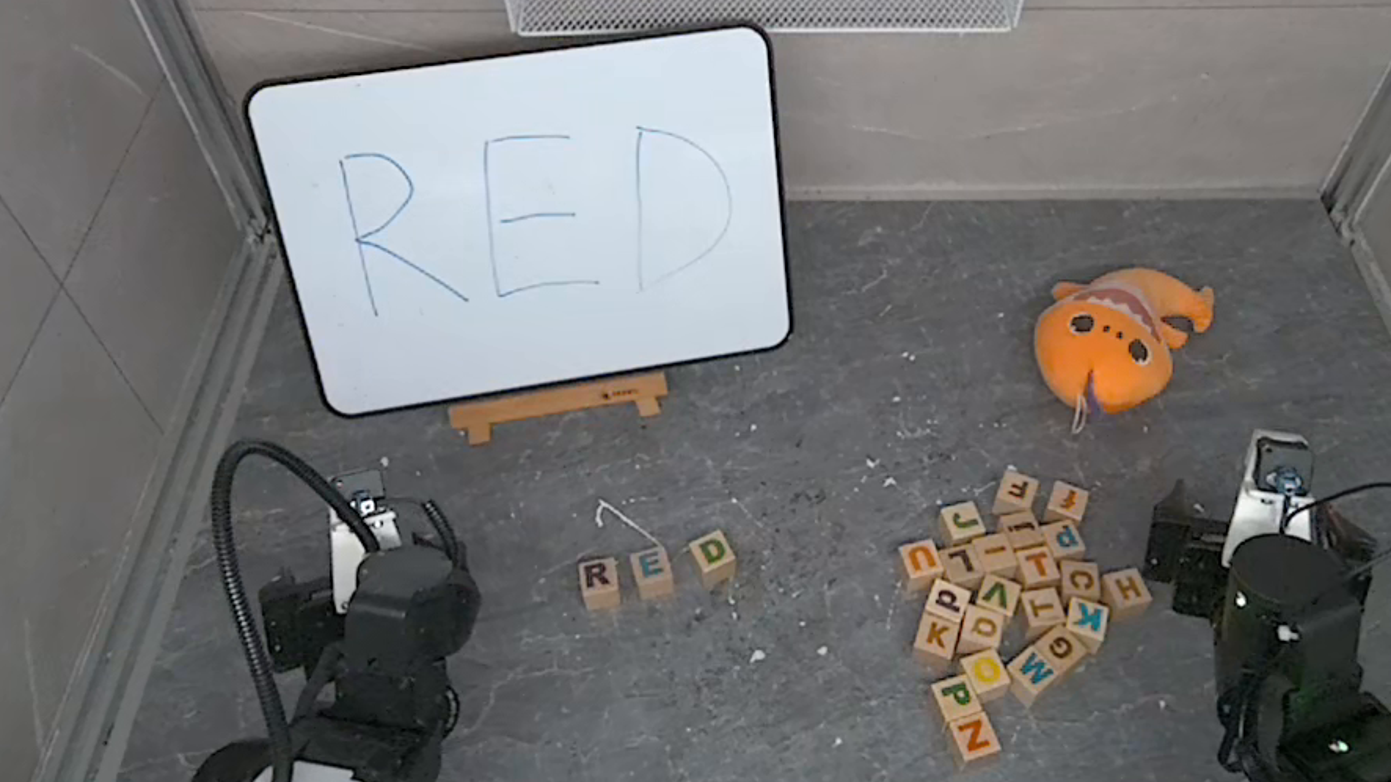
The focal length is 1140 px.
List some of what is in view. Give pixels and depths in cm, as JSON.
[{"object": "whiteboard with RED text", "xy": [452, 230], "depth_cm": 94.6}, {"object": "wooden block letter K", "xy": [936, 643], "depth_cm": 89.0}, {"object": "orange plush toy", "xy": [1109, 344], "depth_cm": 100.9}]
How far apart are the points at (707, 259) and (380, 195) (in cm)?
27.6
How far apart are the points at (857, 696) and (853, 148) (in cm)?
57.7
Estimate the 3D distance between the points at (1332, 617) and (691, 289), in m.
0.56
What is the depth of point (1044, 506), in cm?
96.5
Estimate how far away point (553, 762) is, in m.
0.86
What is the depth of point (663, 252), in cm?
99.2
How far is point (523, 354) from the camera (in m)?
0.98
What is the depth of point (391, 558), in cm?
70.0
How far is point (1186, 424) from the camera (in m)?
1.06
